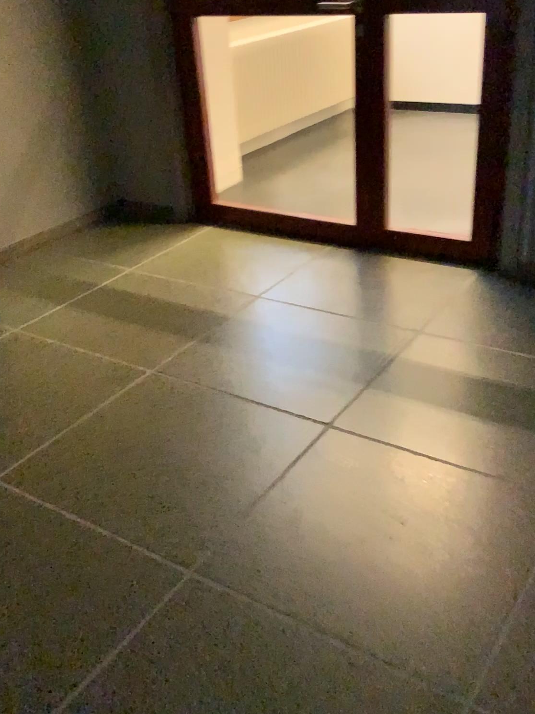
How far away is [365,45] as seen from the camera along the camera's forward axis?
3.14 m

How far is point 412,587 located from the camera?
175 centimetres

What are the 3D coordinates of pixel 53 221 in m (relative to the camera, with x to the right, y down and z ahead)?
(-1.12, -0.71, 3.96)

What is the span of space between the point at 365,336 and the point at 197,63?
1.82 m

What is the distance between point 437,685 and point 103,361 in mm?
1682

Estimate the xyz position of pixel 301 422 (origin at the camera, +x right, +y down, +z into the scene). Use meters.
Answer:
(0.10, 0.20, 2.36)

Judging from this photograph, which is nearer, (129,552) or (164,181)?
(129,552)

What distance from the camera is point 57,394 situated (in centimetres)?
261

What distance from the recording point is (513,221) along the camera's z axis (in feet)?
10.1

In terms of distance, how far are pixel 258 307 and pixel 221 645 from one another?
65.2 inches

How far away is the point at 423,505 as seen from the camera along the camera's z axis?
1.99 metres

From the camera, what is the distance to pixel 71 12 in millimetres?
3752

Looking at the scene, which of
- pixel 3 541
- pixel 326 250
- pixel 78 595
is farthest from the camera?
pixel 326 250

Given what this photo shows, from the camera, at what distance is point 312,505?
2.03 metres

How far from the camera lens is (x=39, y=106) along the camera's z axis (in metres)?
3.72

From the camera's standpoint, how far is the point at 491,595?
172 centimetres

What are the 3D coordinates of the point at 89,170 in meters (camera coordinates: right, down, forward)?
(-0.97, -1.01, 4.11)

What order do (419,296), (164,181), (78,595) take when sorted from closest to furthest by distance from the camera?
(78,595), (419,296), (164,181)

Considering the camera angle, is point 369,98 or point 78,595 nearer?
point 78,595

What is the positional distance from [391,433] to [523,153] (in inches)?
53.1

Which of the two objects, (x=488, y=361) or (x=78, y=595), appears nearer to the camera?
(x=78, y=595)

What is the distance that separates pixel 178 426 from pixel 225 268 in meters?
1.27

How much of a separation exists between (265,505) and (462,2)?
87.0 inches
